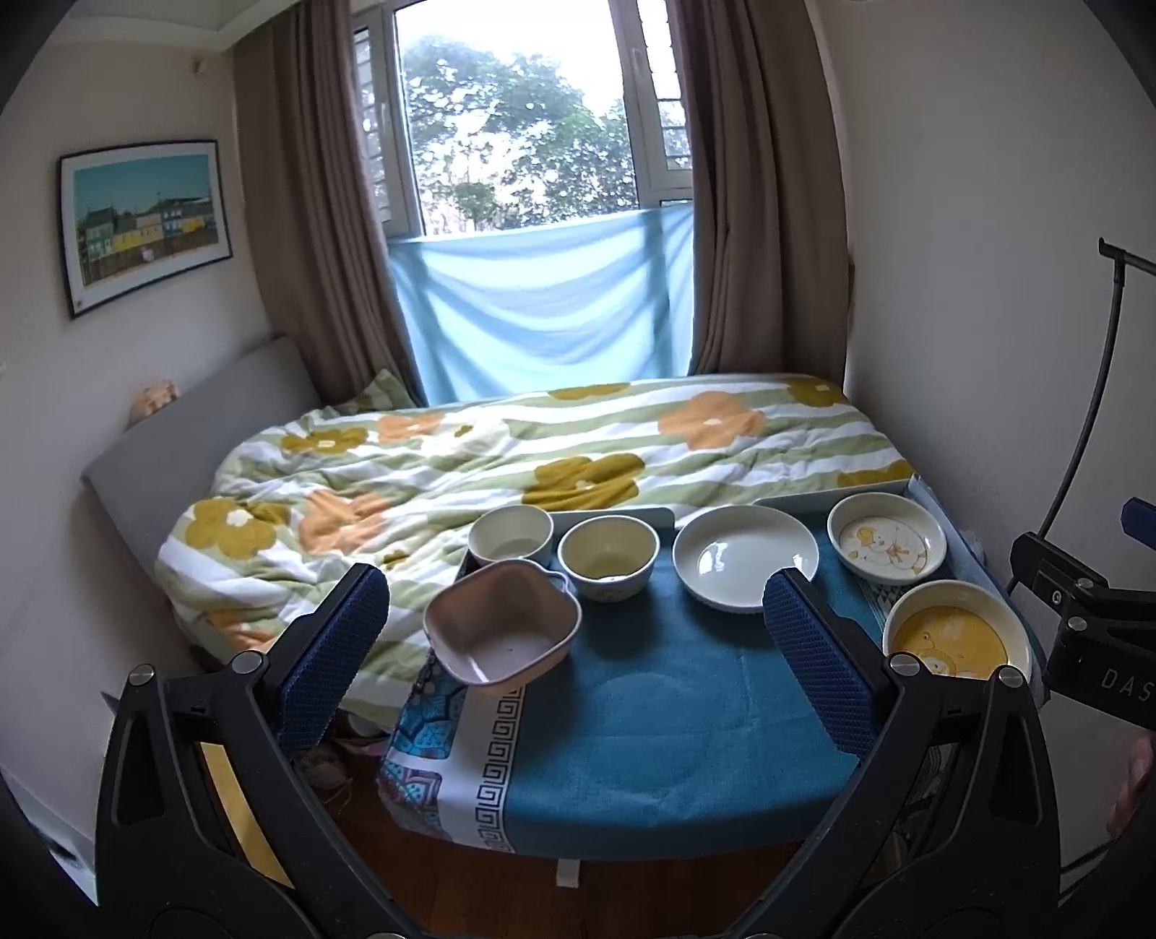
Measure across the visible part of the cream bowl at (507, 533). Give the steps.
Real size ≈ 11.1 cm
Edges: (468, 535), (553, 535)
Apparent size = 553 - 468 = 85 px
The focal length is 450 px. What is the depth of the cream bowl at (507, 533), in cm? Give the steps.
Distance = focal length * real size / apparent size = 450 * 11.1 / 85 = 58.8 cm
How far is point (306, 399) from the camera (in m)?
1.535
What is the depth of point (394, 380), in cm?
165.9
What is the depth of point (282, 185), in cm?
138.6
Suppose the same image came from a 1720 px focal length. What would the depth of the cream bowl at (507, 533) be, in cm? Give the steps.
Distance = focal length * real size / apparent size = 1720 * 11.1 / 85 = 224.6 cm
